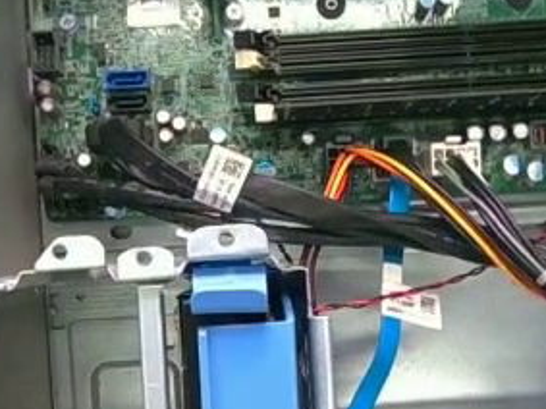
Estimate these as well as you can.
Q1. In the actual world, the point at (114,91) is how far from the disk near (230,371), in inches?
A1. 6.6in.

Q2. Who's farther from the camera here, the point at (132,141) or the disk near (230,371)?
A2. The point at (132,141).

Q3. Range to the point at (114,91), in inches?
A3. 11.9in.

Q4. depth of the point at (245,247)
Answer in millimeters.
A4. 164mm.

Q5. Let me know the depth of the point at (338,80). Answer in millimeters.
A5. 301mm.

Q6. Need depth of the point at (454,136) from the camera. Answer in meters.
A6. 0.289m.

